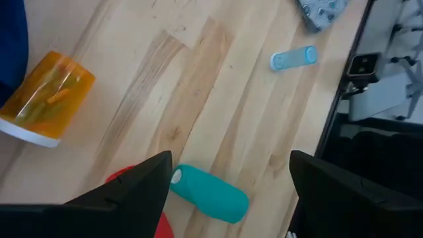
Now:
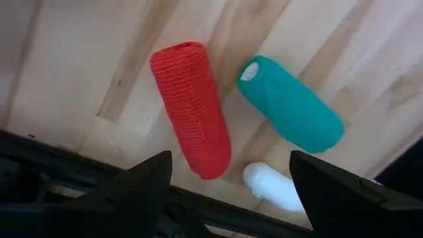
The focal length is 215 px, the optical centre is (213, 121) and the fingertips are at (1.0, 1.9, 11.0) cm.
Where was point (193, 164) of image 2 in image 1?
out of view
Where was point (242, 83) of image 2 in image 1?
[173, 185]
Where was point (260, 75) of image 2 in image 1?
[183, 177]
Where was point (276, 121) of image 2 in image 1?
[200, 206]
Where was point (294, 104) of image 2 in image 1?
[210, 191]
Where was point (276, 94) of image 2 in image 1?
[196, 188]
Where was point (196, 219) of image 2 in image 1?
out of view
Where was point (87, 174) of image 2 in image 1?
out of view
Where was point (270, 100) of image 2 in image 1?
[193, 193]
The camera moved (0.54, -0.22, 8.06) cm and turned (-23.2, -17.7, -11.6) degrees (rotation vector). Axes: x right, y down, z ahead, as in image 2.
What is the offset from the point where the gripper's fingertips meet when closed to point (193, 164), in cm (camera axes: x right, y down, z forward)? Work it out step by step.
Same point in image 1: out of view, so can't triangulate
Estimated depth: about 16.6 cm
Right of the camera = (x - centre x) * depth / focal length = (193 - 213) * 16.6 / 215 = -1.5 cm
Down from the camera = (y - centre y) * depth / focal length = (164 - 121) * 16.6 / 215 = 3.3 cm
Offset = (right, down, depth) - fingertips = (-1.5, 3.3, 16.6) - (1.0, 1.9, 11.0) = (-2.5, 1.4, 5.6) cm
Between the fingers? no
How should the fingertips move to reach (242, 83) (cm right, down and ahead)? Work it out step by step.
Same point in image 1: (173, 185)
Lens distortion: small, but the shift is too small to rely on once the turn is undone
Estimated depth: about 15.8 cm
Right of the camera = (x - centre x) * depth / focal length = (242 - 213) * 15.8 / 215 = 2.1 cm
Down from the camera = (y - centre y) * depth / focal length = (83 - 121) * 15.8 / 215 = -2.8 cm
Offset = (right, down, depth) - fingertips = (2.1, -2.8, 15.8) - (1.0, 1.9, 11.0) = (1.1, -4.7, 4.8) cm
Between the fingers? no
